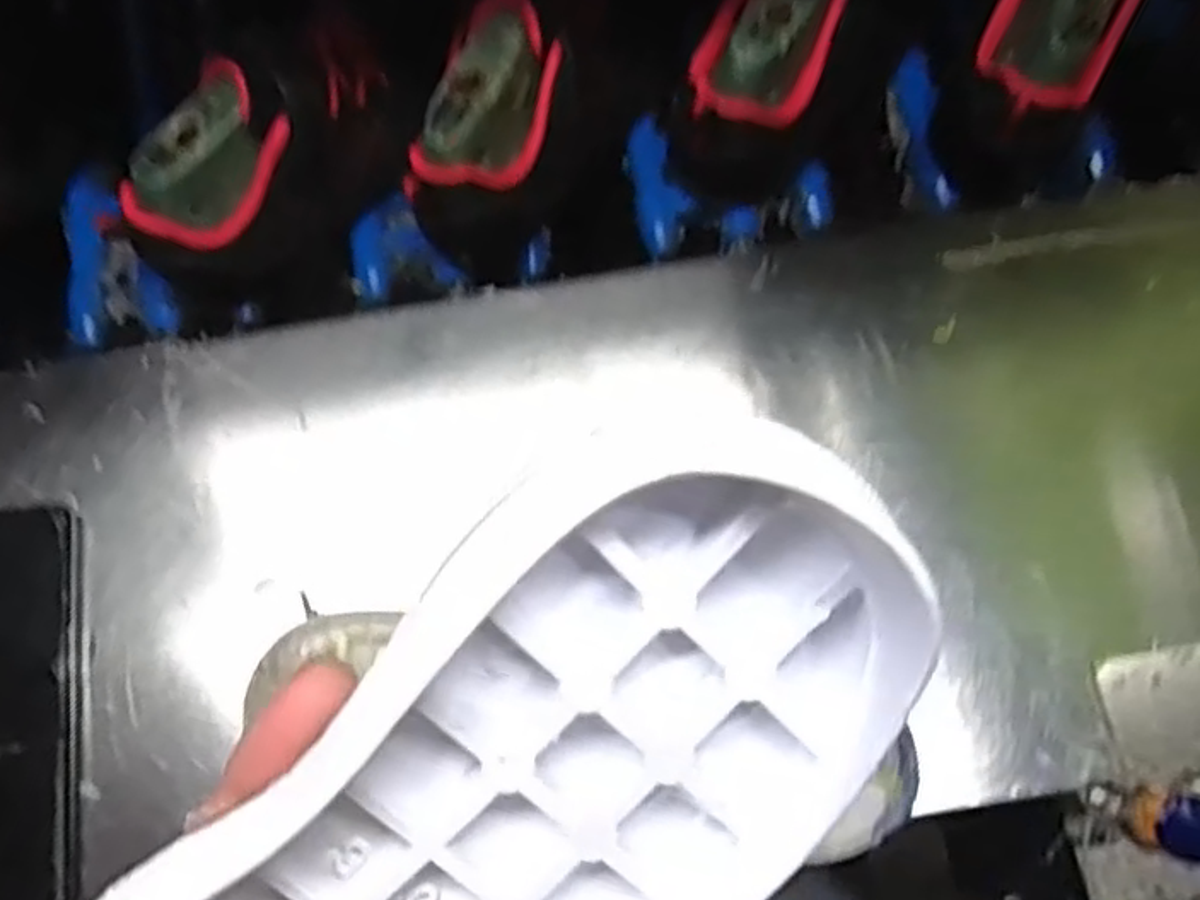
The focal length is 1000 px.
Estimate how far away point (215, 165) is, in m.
0.41
